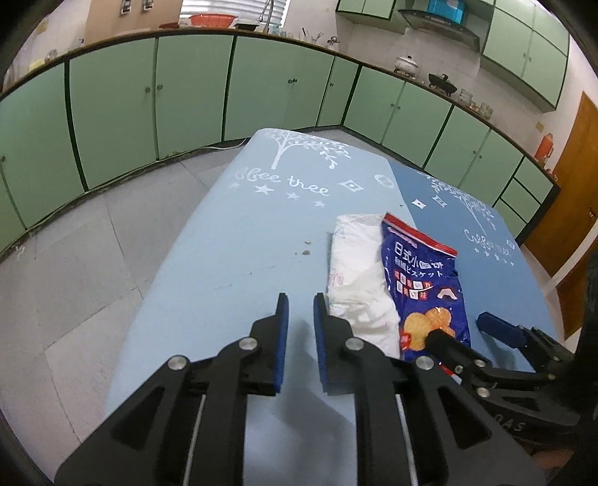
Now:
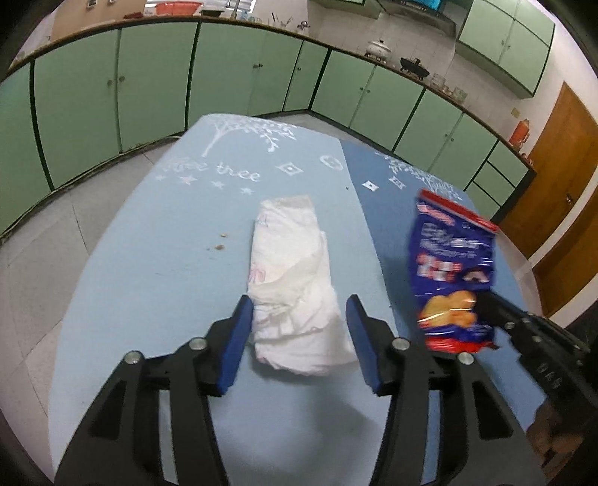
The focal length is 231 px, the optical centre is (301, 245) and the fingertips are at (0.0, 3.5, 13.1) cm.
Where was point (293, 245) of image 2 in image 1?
[366, 255]
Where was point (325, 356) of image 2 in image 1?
[397, 350]
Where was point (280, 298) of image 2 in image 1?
[356, 298]
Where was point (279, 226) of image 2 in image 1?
[354, 239]
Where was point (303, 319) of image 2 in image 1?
[377, 314]
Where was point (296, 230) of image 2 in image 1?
[369, 242]
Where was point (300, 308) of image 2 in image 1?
[374, 306]
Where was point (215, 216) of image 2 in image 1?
[296, 224]
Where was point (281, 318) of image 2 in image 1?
[358, 313]
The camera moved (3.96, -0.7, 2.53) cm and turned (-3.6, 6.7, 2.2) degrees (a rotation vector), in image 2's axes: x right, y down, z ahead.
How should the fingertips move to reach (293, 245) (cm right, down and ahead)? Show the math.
Match in image 1: (366, 255)
Lens distortion: too large to triangulate
Depth by eye ≈ 15.3 cm
Right of the camera = (x - centre x) · depth / focal length = (293 - 301) · 15.3 / 231 = -0.5 cm
Down from the camera = (y - centre y) · depth / focal length = (245 - 245) · 15.3 / 231 = 0.0 cm
Offset = (right, down, depth) - fingertips = (-0.5, 0.0, 15.3) - (0.0, 3.5, 13.1) = (-0.5, -3.5, 2.2) cm
If I closed now, would that point be between the fingertips? no
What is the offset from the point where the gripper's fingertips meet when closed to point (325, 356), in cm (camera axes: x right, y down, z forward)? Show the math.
Match in image 1: (397, 350)
Lens distortion: too large to triangulate
Depth by eye ≈ 11.1 cm
Right of the camera ≈ 1.3 cm
Down from the camera ≈ 5.9 cm
Offset = (right, down, depth) - fingertips = (1.3, 5.9, 11.1) - (0.0, 3.5, 13.1) = (1.3, 2.4, -2.0) cm
If I closed now, would that point be between the fingertips? maybe
